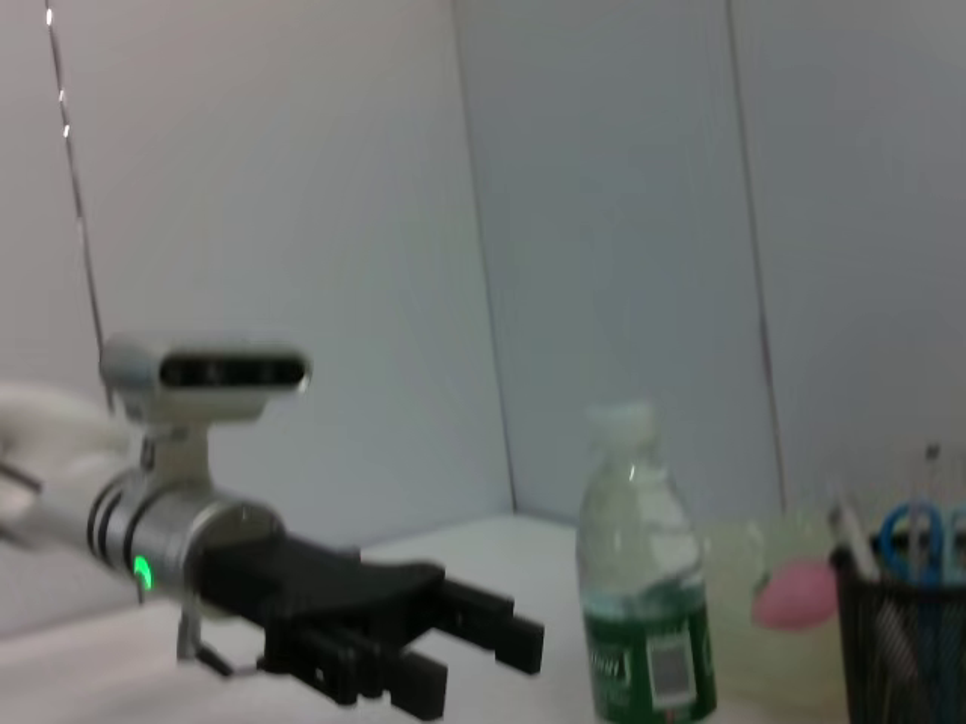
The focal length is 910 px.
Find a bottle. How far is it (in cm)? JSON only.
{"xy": [648, 605], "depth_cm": 41.8}
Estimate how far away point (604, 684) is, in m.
0.433
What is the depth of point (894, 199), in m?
0.590
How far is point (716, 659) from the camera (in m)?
0.549
